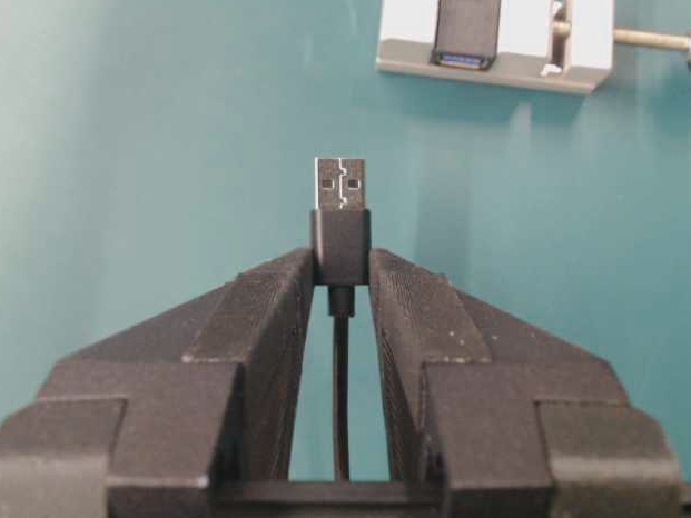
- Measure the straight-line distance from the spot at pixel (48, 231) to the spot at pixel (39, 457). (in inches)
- 6 in
